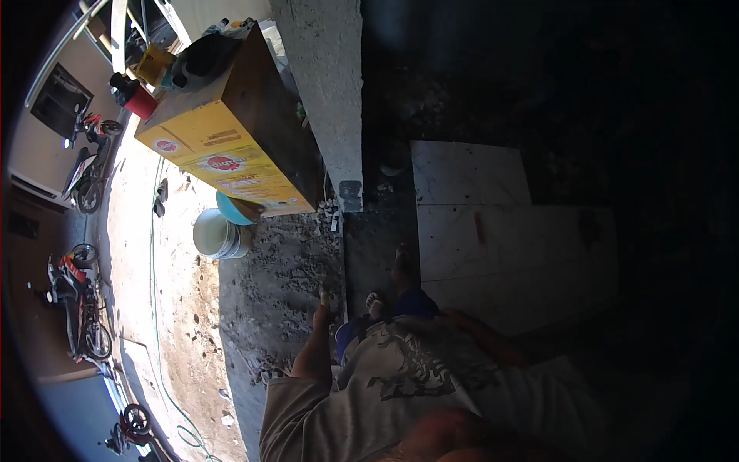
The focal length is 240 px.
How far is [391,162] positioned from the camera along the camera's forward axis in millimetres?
1598

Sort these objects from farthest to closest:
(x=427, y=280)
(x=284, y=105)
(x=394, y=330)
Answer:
(x=427, y=280) > (x=284, y=105) > (x=394, y=330)

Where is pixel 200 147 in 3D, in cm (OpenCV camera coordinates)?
(-54.8, -26.1, 61.6)

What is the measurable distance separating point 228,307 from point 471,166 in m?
2.128

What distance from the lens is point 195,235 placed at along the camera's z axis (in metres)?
1.222

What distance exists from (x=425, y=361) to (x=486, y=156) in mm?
1700

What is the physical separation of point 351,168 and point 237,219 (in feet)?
2.605

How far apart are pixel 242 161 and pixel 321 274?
0.924 meters

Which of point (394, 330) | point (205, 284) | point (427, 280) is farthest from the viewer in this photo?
point (205, 284)

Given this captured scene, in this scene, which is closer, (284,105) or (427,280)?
(284,105)

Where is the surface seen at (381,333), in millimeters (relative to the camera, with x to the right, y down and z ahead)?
(34, 234, 478)

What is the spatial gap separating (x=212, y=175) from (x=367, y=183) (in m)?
0.998

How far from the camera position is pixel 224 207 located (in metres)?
1.172

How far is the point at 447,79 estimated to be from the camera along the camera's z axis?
5.412 ft

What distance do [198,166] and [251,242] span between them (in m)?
0.924

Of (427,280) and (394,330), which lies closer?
(394,330)

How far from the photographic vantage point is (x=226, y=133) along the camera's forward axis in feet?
1.933

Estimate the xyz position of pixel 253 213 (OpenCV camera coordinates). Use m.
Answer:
(-0.755, -0.086, 1.477)

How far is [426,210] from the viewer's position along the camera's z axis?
5.146ft

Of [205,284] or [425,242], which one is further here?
[205,284]

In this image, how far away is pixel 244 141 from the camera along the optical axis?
0.642 meters

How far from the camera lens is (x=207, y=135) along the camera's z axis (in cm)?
57.3

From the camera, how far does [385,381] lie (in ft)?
0.963
